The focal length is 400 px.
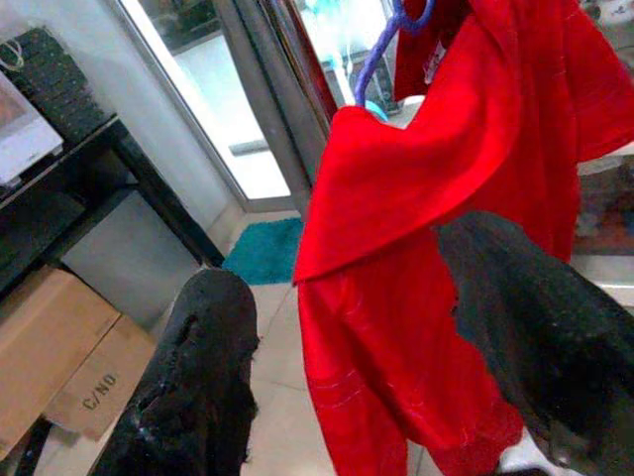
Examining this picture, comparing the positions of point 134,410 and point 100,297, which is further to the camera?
point 100,297

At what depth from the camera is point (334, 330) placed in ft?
0.709

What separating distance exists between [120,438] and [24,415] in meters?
1.223

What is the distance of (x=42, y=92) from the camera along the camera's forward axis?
1001 mm

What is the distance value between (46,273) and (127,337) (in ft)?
0.943

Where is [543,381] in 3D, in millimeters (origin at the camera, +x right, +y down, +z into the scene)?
(37, 24, 65)

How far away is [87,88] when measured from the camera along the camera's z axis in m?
1.097

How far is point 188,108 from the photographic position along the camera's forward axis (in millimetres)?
1409

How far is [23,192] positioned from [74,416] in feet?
1.989

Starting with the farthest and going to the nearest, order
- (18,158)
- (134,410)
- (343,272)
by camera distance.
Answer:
(18,158) → (343,272) → (134,410)

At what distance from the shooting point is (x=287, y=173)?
1.170 metres

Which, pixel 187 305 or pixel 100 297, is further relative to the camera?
pixel 100 297

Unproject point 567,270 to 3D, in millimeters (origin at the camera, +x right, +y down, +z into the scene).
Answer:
(43, 6, 70)

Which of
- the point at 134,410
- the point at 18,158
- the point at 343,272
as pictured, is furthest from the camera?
the point at 18,158

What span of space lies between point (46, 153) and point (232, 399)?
115.5cm

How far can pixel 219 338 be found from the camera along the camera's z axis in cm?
7.5

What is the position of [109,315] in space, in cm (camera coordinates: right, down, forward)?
(-60.5, 23.7, 113.7)

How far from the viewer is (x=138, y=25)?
124.5 cm

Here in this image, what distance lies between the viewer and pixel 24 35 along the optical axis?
97.0 centimetres

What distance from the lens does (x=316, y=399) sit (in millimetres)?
234

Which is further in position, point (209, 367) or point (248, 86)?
point (248, 86)

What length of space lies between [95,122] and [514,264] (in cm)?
127.9

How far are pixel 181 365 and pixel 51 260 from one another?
132.4 cm
